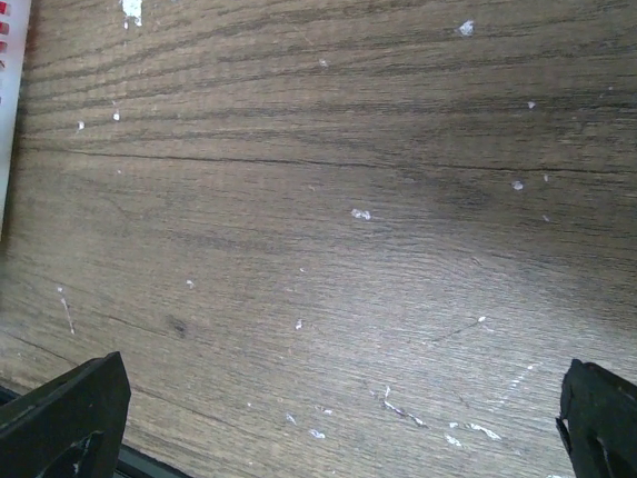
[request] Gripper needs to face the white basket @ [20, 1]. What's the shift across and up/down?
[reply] 20.0 cm to the left and 8.7 cm up, then it's aligned.
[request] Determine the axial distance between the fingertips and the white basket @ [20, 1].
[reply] 21.2 cm ahead.
